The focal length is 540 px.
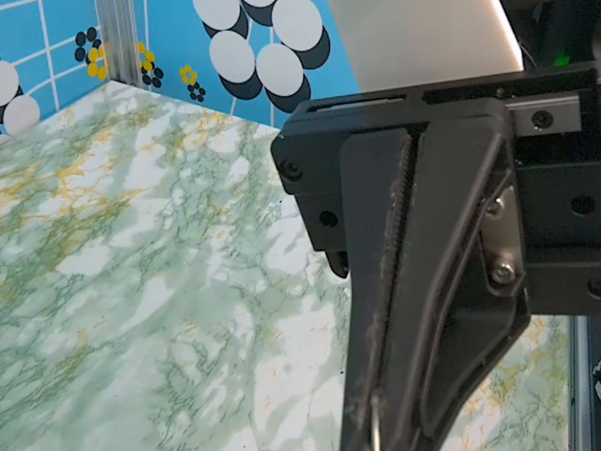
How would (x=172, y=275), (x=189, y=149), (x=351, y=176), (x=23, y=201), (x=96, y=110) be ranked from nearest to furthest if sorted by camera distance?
(x=351, y=176) → (x=172, y=275) → (x=23, y=201) → (x=189, y=149) → (x=96, y=110)

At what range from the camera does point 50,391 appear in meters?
0.481

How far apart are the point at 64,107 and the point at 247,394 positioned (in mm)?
562

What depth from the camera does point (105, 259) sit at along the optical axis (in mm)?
589

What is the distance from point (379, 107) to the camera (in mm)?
155

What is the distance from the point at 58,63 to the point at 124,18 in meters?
0.118

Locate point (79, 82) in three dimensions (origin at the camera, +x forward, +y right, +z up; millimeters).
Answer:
(853, -328, 210)

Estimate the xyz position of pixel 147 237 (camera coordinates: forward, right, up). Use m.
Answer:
(0.614, -0.160, -0.006)

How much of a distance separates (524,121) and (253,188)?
0.562 m

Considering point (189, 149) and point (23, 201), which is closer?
point (23, 201)

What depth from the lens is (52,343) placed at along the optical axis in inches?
20.29

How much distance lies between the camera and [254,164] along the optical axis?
723 mm

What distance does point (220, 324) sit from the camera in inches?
20.93

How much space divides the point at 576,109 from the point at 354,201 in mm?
63

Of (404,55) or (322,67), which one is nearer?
(404,55)

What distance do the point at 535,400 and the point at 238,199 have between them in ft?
1.266

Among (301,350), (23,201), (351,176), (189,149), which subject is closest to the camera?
(351,176)

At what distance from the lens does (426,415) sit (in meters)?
0.109

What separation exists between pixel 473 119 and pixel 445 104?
0.011m

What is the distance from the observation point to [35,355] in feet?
1.654

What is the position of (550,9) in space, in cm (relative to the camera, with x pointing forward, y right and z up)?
(18.6, 9.5, 7.7)

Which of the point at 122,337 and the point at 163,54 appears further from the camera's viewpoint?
the point at 163,54

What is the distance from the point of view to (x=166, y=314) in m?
0.541
